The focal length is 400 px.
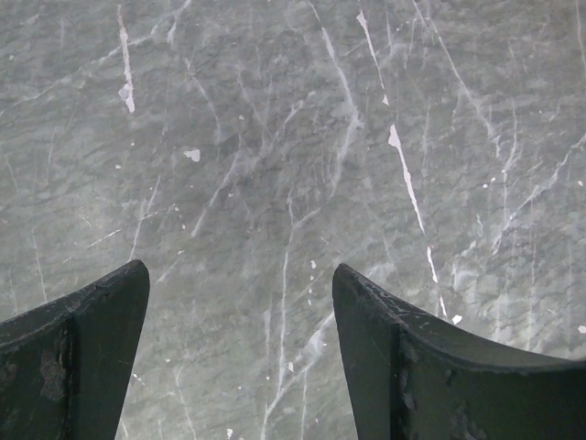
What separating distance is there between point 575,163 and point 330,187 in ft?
0.770

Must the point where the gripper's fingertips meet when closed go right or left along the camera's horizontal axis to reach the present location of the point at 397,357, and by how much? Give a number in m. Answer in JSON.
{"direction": "right", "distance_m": 0.042}

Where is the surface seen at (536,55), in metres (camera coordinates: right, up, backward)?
(0.235, 0.160, -0.407)

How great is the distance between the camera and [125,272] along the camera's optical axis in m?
0.124

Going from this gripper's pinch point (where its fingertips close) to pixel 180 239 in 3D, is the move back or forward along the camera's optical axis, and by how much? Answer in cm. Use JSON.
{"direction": "forward", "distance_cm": 16.6}

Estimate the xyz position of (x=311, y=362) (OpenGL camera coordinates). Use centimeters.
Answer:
(1.4, -11.3, -31.5)

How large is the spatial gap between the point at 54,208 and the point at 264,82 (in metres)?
0.208

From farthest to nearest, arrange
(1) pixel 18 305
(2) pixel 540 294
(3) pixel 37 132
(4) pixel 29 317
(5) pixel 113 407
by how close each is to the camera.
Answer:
(2) pixel 540 294 > (3) pixel 37 132 > (1) pixel 18 305 > (5) pixel 113 407 > (4) pixel 29 317

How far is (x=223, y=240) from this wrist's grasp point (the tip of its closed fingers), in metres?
0.176

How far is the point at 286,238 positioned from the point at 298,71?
153 millimetres

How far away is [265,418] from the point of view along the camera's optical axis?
301 millimetres

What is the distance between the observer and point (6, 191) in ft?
0.974

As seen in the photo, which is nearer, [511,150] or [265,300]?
[265,300]

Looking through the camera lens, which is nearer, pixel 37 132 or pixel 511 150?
pixel 37 132

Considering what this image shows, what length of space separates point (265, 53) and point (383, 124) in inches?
4.90

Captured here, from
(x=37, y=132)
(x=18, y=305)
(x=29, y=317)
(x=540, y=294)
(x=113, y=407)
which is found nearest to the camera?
(x=29, y=317)

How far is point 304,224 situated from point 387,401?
247 millimetres

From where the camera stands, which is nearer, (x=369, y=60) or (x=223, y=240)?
(x=223, y=240)

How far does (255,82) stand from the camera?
351 millimetres

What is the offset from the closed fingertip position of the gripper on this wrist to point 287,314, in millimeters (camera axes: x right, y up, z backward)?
(15, -58, -170)

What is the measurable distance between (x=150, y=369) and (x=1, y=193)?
7.30 inches

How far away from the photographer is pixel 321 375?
1.030ft

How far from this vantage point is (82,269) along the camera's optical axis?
29.7 centimetres

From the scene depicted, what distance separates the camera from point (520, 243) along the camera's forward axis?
0.365 m

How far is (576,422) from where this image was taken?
44 millimetres

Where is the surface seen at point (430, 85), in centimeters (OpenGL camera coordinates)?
(12.7, 12.5, -38.0)

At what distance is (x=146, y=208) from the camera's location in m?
0.314
